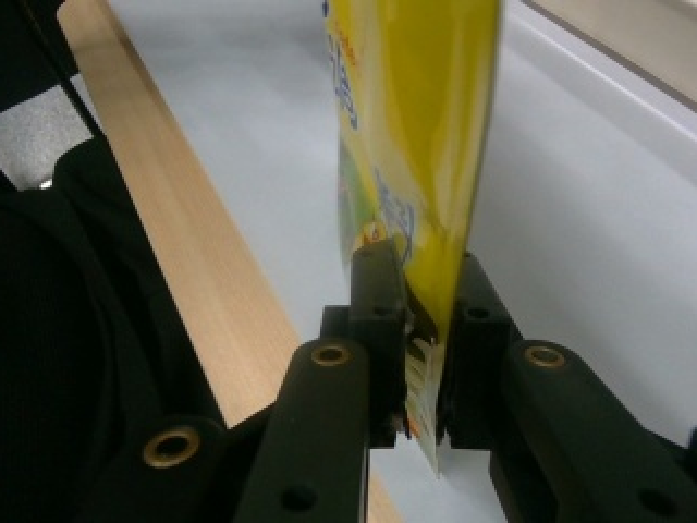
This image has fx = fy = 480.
How far into the scene is the point at (508, 229), counting from the camera? (Unit: mm) Tell me briefly.
208 millimeters.
How far into the scene is the point at (186, 404), counting from the camera? (Unit: mm) Tell me briefly.
247 millimeters.
How far into the scene is the point at (465, 393), counting from the camera? (Unit: mm) Tell me briefly.
77 millimeters.
How far into the scene is the point at (532, 162), counting from the camera? (Unit: mm) Tell me briefly.
222 millimeters.
How far into the scene is the point at (480, 288), counting from the camera? (Unit: mm) Tell me briefly.
84 millimeters.
How far into the scene is the point at (268, 345), counting from the camera? (Unit: mm) Tell me briefly.
224 millimeters.
distance the point at (268, 345) and the point at (175, 64)
(Unit: mm) Tell me briefly.
Looks like 228 millimeters.
Quick one: depth of the point at (175, 64)? (Unit: mm) Tell me briefly.
Close to 336 millimeters.
